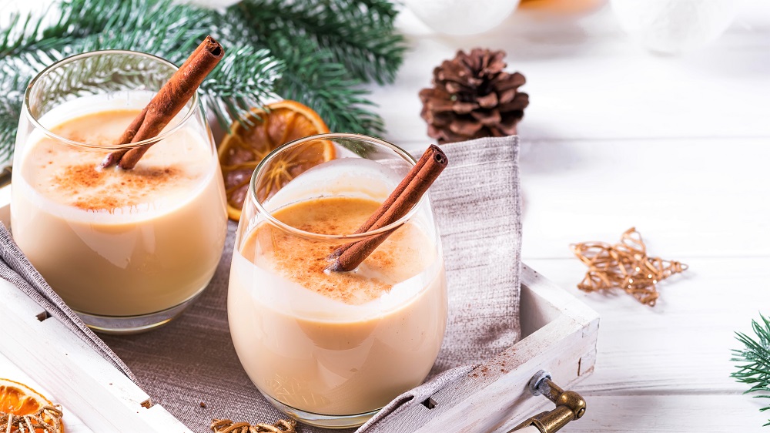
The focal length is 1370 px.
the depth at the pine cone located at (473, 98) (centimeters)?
Roughly 72.1 cm.

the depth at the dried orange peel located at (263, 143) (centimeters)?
Roughly 62.7 cm.

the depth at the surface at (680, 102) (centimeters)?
Roughly 76.8 cm.

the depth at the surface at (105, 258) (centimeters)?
Roughly 51.7 cm.

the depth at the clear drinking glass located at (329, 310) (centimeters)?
Roughly 46.5 cm.

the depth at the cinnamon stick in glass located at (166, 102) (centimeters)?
Roughly 51.2 cm.

